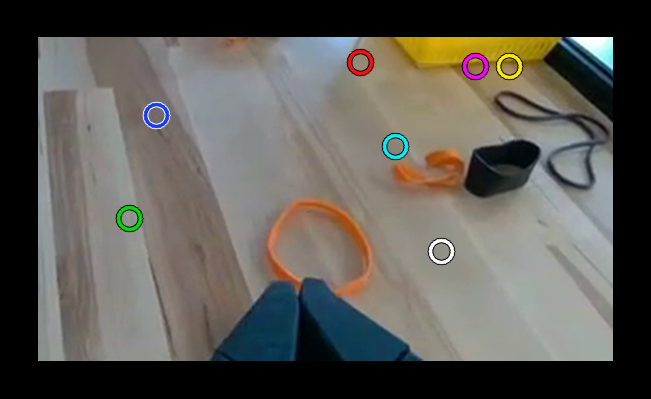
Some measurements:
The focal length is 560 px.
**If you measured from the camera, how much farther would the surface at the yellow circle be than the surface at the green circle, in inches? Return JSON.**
{"value_in": 8.0}

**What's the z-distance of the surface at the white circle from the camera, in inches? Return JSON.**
{"value_in": 12.5}

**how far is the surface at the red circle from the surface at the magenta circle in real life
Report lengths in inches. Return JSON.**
{"value_in": 3.9}

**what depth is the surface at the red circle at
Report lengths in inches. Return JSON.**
{"value_in": 17.5}

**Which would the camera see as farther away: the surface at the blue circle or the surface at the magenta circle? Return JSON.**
{"value": "surface at the magenta circle"}

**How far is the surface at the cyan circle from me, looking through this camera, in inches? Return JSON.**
{"value_in": 14.9}

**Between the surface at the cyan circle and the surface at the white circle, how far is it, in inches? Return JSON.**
{"value_in": 3.5}

